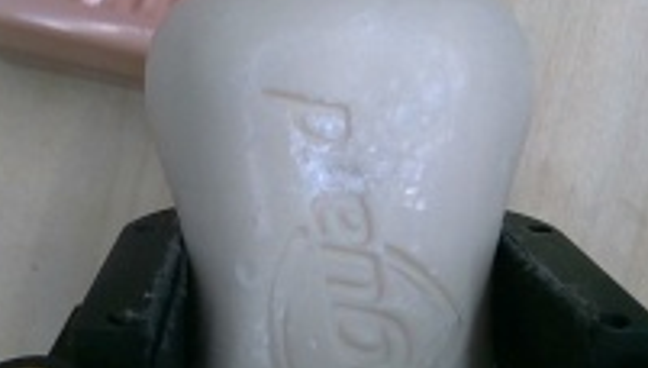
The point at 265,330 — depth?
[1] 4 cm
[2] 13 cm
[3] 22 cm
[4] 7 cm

4

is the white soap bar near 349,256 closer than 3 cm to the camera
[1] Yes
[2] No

2

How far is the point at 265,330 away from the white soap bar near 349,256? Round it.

1 cm

